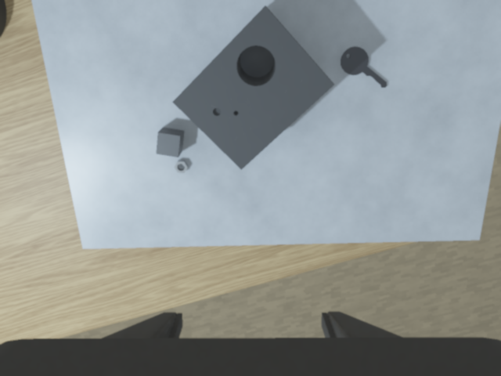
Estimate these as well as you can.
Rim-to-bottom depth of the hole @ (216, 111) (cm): 0.3
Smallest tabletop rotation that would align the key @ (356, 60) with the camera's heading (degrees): 66
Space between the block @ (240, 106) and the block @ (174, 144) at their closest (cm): 3.1
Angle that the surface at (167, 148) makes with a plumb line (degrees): 90
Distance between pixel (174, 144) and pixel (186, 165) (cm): 3.5
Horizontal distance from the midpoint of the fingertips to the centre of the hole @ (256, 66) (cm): 5.1
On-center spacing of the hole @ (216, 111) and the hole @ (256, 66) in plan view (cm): 5.3
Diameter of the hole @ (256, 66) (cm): 3.4
